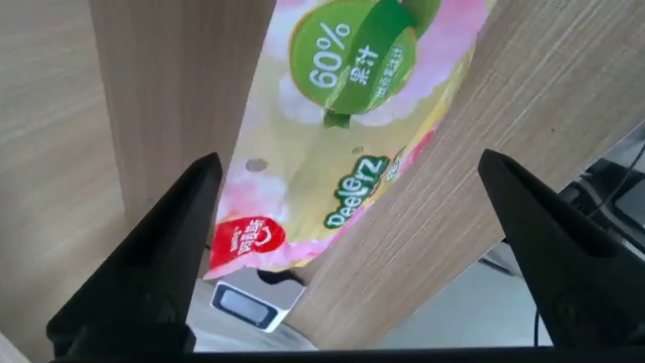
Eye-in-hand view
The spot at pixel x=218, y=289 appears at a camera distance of 19.4 in.
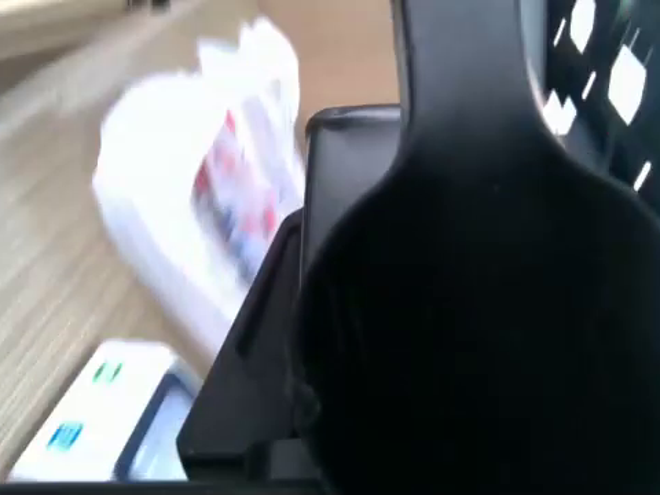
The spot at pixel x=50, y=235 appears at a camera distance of 12.5 in.
